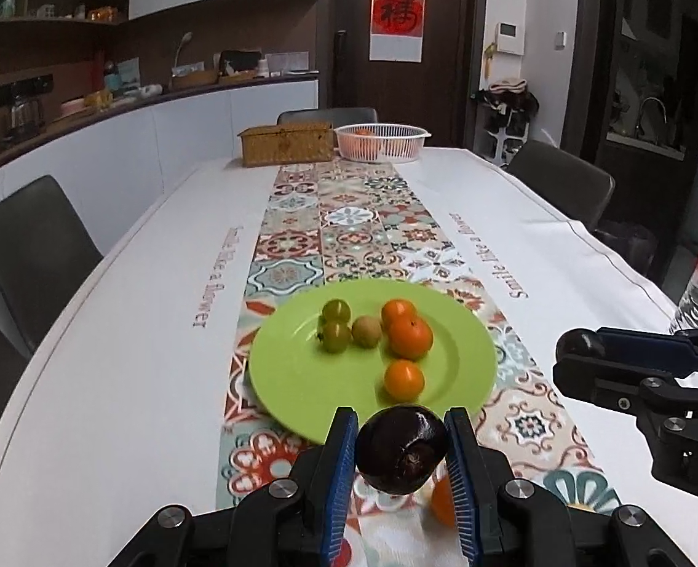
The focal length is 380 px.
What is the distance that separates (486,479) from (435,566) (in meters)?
0.165

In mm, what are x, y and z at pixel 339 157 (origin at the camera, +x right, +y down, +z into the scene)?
(-33, -360, 1040)

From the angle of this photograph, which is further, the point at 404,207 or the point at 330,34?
the point at 330,34

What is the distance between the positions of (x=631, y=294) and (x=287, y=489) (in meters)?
0.545

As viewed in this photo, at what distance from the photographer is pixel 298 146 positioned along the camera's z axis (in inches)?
38.36

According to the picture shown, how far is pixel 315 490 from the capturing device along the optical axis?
0.252ft

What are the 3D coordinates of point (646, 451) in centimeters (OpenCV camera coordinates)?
(24.9, 13.8, 22.3)

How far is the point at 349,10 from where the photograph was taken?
6.212ft

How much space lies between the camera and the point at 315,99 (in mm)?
1779

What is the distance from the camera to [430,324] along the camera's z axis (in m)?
0.370

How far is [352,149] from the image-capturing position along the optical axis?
3.202ft

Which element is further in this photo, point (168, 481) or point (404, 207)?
point (404, 207)

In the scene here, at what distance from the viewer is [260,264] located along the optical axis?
0.509 meters

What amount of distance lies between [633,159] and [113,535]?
2.574 m

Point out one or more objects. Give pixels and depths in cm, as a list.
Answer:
- green plate (294, 390): 29.8 cm

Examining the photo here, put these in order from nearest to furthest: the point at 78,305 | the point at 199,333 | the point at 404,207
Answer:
the point at 199,333
the point at 78,305
the point at 404,207

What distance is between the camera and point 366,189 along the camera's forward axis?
0.769 m

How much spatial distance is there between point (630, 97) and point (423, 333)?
290.5cm
